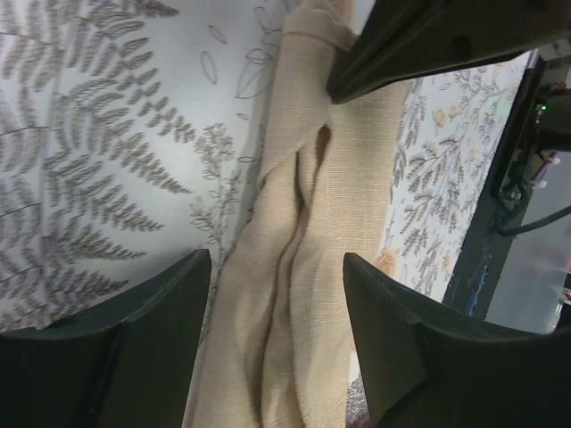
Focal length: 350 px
Estimate depth: the spot at pixel 373,186. Use cm. Number only. 17.7
How much distance separates the camera from the spot at pixel 84,177 (cm)? Number only. 12.0
What depth would a depth sensor at the camera report for the spot at pixel 144,373 (cm)? Number only. 7.9
Tell me the distance between the spot at pixel 369,193 and the spot at pixel 84,177. Use cm. Number only. 12.7
I want to know how far the spot at pixel 369,193 is from the camera. Use cm. Number only. 17.7
